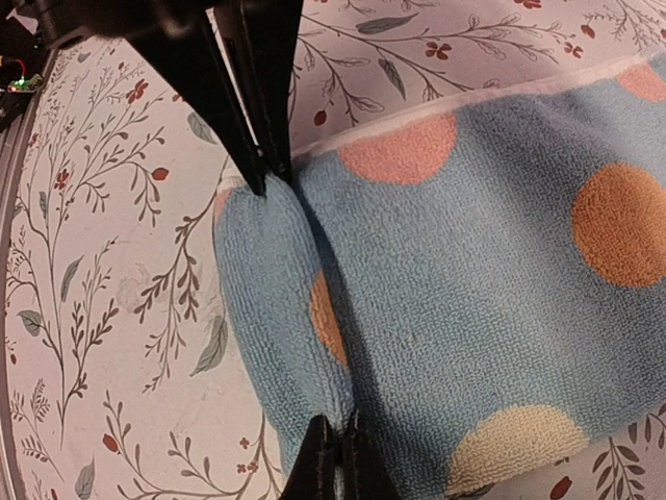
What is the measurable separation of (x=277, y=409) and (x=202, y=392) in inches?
1.81

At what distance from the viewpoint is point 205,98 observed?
0.089 m

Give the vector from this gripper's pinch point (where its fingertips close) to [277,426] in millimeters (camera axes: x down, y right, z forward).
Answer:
(0, -18, 1)

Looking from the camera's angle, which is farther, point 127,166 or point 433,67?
point 127,166

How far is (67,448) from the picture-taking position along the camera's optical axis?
0.413 ft

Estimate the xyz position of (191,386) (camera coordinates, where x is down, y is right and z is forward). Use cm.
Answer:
(5.4, -5.6, 12.4)

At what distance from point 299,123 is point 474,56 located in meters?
0.091

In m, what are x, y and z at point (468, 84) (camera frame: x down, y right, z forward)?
(-0.073, 0.060, 0.141)

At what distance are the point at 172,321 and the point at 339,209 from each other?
8.3 cm

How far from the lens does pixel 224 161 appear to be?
6.05 inches

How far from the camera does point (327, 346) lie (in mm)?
92

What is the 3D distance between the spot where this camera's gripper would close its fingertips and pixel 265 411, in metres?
0.022

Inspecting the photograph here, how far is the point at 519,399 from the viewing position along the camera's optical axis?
7.9cm

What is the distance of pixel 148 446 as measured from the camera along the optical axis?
0.392ft

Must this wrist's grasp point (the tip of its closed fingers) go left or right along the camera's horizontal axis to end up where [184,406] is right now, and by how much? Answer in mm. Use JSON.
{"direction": "left", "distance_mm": 61}

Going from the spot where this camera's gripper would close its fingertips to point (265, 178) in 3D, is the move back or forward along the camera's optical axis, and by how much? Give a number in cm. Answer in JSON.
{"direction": "forward", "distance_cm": 3.0}

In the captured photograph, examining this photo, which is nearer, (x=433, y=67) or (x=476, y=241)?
(x=476, y=241)

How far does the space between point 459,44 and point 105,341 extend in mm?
223

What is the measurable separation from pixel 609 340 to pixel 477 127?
0.257 feet

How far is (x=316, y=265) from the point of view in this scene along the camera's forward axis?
103 millimetres

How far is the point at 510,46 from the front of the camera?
0.471 ft

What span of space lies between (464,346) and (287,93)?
0.091 m

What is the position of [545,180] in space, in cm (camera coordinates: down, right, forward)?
(-2.1, 6.6, 9.6)

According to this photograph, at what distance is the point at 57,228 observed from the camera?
0.559ft

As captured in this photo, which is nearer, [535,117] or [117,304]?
[535,117]
